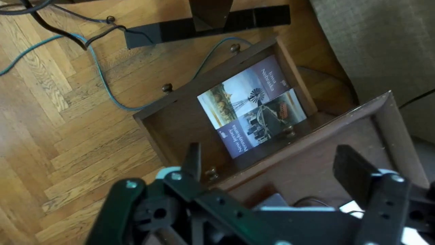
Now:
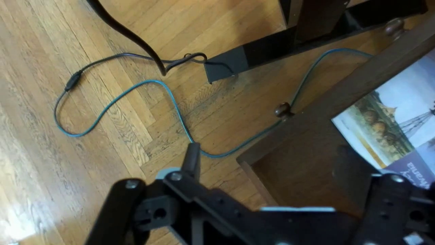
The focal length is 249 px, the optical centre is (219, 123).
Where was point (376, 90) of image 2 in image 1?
[222, 83]
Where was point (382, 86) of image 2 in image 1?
[226, 80]
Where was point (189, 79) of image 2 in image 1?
[111, 39]
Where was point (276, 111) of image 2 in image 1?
[163, 88]
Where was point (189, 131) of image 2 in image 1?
[108, 86]
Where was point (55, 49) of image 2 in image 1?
out of view
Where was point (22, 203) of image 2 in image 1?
out of view
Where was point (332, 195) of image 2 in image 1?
[192, 140]
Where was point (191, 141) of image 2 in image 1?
[109, 94]
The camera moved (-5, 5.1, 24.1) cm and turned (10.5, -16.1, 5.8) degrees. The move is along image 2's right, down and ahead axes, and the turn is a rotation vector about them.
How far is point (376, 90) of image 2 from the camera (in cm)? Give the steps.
Same point in image 1: (222, 83)
Lens distortion: small
Without the rotation = (222, 83) rotated by (-10.5, 16.1, -5.8) degrees = (292, 125)
Disparity in x = 292 − 376 = -84 px
Pixels from centre = 292 − 219 = 73 px
Depth = (focal length × move right − pixels from centre × move ahead) / disparity = (249 × (-5) − 73 × 24.1) / (-84) = (-1245 − 1759.3) / (-84) = -3004.3 / (-84) = 35.8 cm
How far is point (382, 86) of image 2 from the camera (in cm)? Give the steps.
Same point in image 1: (226, 80)
Lens distortion: small
Without the rotation = (226, 80) rotated by (-10.5, 16.1, -5.8) degrees = (296, 121)
Disparity in x = 296 − 382 = -86 px
Pixels from centre = 296 − 219 = 77 px
Depth = (focal length × move right − pixels from centre × move ahead) / disparity = (249 × (-5) − 77 × 24.1) / (-86) = (-1245 − 1855.7) / (-86) = -3100.7 / (-86) = 36.1 cm
